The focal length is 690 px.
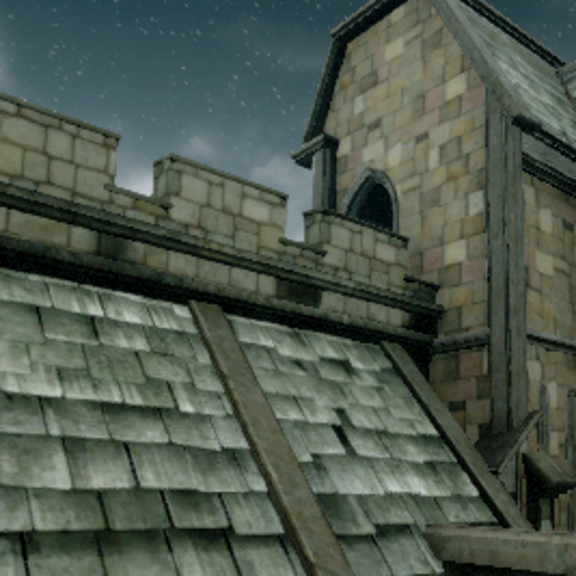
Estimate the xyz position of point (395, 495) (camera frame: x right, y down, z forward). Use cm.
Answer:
(154, 296, 943)

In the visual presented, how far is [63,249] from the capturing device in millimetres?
9780

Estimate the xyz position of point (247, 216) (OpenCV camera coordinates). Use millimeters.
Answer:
(-645, -1116, 11754)

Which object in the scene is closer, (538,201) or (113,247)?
(113,247)

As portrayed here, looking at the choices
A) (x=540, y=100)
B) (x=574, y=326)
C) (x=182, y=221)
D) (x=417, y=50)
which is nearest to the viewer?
(x=182, y=221)

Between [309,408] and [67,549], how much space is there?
182 inches

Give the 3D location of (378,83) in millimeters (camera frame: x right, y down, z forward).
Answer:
(2238, -4831, 17348)

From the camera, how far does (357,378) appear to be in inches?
460

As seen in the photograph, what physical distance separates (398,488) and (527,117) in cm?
763

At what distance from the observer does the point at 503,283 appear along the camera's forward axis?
41.4 ft

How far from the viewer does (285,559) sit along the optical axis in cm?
741

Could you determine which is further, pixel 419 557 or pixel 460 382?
pixel 460 382

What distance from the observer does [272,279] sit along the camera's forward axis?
11.8 m

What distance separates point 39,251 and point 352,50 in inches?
458

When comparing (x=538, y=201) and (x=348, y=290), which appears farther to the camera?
(x=538, y=201)

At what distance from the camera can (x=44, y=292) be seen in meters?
9.41

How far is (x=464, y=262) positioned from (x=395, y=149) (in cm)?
373

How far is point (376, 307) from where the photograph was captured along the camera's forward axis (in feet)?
43.0

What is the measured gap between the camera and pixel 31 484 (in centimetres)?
670

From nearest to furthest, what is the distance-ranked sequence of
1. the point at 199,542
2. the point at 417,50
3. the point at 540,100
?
1. the point at 199,542
2. the point at 540,100
3. the point at 417,50

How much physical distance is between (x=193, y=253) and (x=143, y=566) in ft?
17.8

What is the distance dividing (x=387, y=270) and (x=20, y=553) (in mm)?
9025

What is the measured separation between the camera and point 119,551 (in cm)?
651
